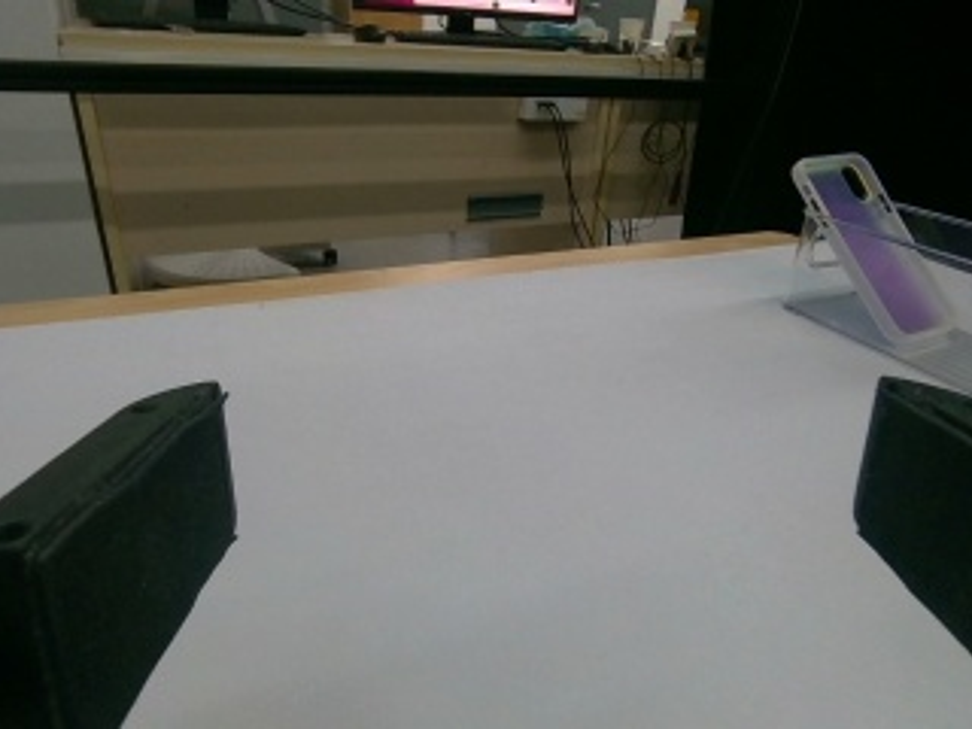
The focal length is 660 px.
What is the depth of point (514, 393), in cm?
35.3
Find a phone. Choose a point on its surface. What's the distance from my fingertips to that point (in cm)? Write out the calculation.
Where the fingertips would meet: pixel (530, 408), depth ≈ 11.4 cm
Phone: pixel (836, 183), depth ≈ 47.3 cm
Ahead = object depth - fingertip depth = 47.3 - 11.4 = 35.9 cm
Right of the fingertips ≈ 25.2 cm
Down from the fingertips ≈ -13.8 cm
Total distance = sqrt(ahead^2 + right^2 + down^2) = sqrt(35.9^2 + 25.2^2 + (-13.8)^2) = 46.0 cm
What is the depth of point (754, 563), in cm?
24.7
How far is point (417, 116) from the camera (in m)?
1.463
